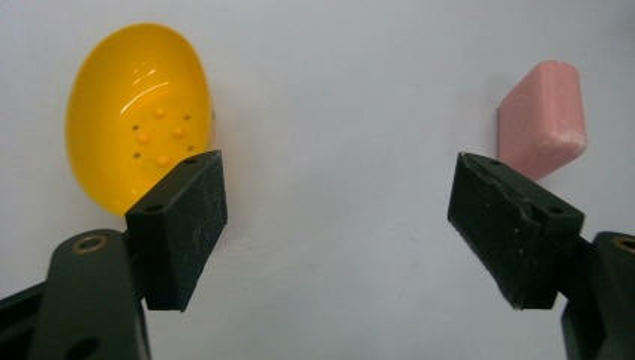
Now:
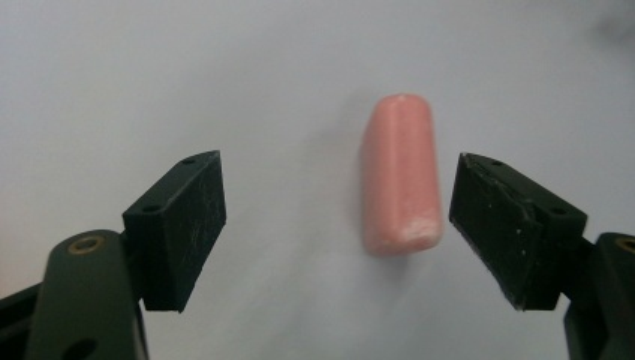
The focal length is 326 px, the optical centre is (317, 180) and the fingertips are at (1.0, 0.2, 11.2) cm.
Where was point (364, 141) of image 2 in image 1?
[505, 103]
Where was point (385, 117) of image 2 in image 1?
[543, 73]
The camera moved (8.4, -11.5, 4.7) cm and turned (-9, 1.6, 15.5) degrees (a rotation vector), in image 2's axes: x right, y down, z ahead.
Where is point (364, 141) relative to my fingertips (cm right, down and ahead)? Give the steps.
In image 1: (505, 103)
Lens distortion: small
With the camera's turn undone = (505, 103) rotated by (9, -1.6, -15.5) degrees = (469, -1)
Disparity in y = -1 − 141 = -142 px
Pixels from centre = -1 − 180 = -181 px
Depth = (focal length × move down − pixels from centre × move ahead) / disparity = (326 × (-11.5) − (-181) × 4.7) / (-142) = (-3749 − (-850.7)) / (-142) = -2898.3 / (-142) = 20.4 cm
Right of the camera = (x − centre x) × depth / focal length = (364 − 317) × 20.4 / 326 = 2.9 cm
Down from the camera = (y − centre y) × depth / focal length = (141 − 180) × 20.4 / 326 = -2.4 cm
Offset = (right, down, depth) − fingertips = (2.9, -2.4, 20.4) − (1.0, 0.2, 11.2) = (1.9, -2.6, 9.2) cm
Between the fingers? no
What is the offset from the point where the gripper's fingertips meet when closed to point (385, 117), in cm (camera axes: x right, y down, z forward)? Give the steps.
In image 1: (543, 73)
Lens distortion: small
With the camera's turn undone = (543, 73) rotated by (9, -1.6, -15.5) degrees = (502, -45)
Disparity in y = -45 − 117 = -162 px
Pixels from centre = -45 − 180 = -225 px
Depth = (focal length × move down − pixels from centre × move ahead) / disparity = (326 × (-11.5) − (-225) × 4.7) / (-162) = (-3749 − (-1057.5)) / (-162) = -2691.5 / (-162) = 16.6 cm
Right of the camera = (x − centre x) × depth / focal length = (385 − 317) × 16.6 / 326 = 3.5 cm
Down from the camera = (y − centre y) × depth / focal length = (117 − 180) × 16.6 / 326 = -3.2 cm
Offset = (right, down, depth) − fingertips = (3.5, -3.2, 16.6) − (1.0, 0.2, 11.2) = (2.5, -3.4, 5.4) cm
Between the fingers? no
